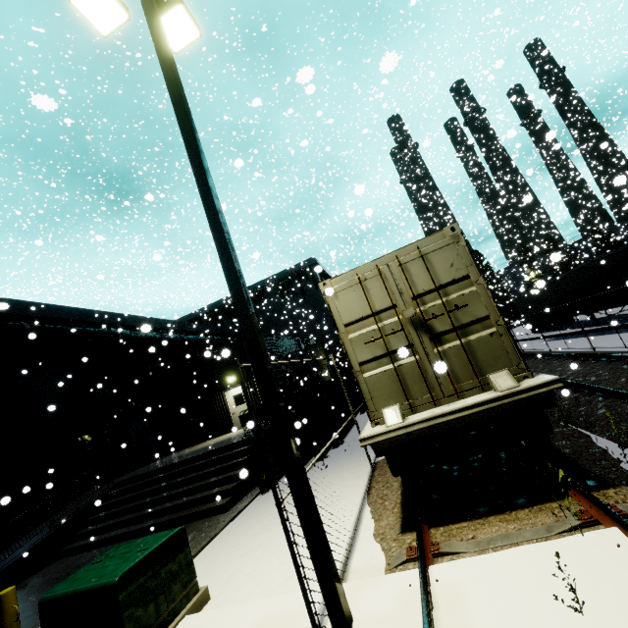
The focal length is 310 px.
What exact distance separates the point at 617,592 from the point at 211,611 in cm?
470

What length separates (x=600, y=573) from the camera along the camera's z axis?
2832mm

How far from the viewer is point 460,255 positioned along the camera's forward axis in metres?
5.13

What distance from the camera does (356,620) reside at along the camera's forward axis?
3.29m

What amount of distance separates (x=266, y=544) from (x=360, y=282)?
215 inches

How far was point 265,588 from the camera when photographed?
15.6 ft

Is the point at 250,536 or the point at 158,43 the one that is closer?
the point at 158,43

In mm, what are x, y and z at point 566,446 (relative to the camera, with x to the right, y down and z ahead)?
(4498, 2367, 5590)

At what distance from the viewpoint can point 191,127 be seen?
4500 mm

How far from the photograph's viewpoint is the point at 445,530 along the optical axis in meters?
4.46

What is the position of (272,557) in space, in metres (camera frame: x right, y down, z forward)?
(-0.74, 4.35, 5.60)

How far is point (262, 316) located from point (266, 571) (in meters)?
32.7

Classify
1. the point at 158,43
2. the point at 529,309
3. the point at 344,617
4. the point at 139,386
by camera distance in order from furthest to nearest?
the point at 529,309, the point at 139,386, the point at 158,43, the point at 344,617

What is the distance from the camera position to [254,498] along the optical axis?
374 inches

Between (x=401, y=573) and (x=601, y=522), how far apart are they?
2.30m

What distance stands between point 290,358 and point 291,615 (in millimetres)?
19927

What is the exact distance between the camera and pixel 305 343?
2864cm

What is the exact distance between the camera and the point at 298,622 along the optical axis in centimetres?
356

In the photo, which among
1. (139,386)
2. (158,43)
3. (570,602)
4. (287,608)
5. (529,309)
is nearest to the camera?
(570,602)

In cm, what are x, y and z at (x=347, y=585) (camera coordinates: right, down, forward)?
(42, 336, 389)

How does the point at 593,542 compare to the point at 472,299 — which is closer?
the point at 593,542

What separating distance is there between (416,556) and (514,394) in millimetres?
2491

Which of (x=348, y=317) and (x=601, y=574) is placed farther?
(x=348, y=317)
